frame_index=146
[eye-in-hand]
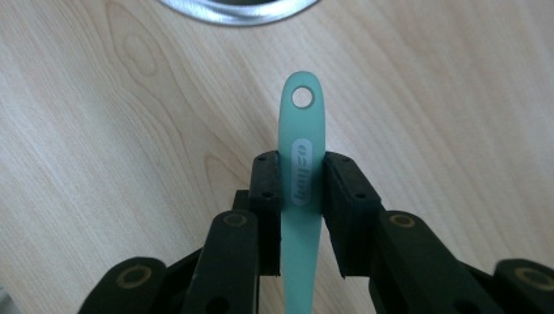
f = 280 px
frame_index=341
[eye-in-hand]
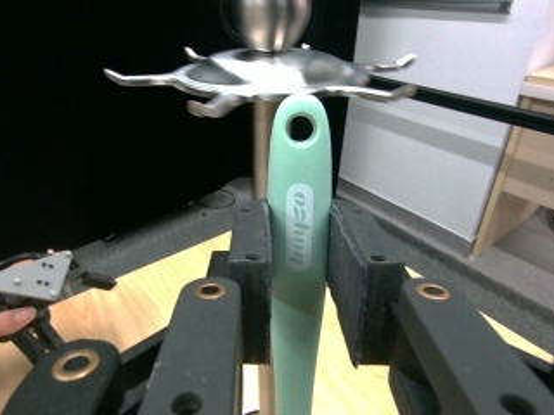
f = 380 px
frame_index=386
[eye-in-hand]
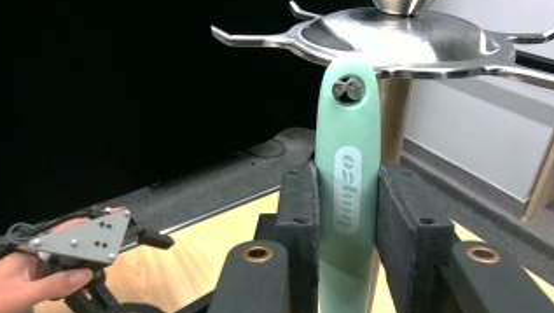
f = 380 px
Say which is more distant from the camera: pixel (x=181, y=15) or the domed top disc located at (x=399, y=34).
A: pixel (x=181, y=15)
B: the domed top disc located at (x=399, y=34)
A
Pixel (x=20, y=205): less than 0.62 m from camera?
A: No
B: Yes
A
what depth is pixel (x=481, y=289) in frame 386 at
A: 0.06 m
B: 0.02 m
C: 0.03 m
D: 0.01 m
A
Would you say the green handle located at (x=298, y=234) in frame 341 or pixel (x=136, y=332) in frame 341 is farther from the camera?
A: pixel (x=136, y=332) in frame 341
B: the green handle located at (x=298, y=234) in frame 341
A
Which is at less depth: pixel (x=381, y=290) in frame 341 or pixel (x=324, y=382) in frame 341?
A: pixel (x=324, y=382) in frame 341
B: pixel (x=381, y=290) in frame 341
B
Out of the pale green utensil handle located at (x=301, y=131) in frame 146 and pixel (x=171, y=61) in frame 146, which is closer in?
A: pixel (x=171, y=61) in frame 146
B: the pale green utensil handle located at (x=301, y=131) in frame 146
B
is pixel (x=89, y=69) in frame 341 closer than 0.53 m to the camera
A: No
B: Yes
A
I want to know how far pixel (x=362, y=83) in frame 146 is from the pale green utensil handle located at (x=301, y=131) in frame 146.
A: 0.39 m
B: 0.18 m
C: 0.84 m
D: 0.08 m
D
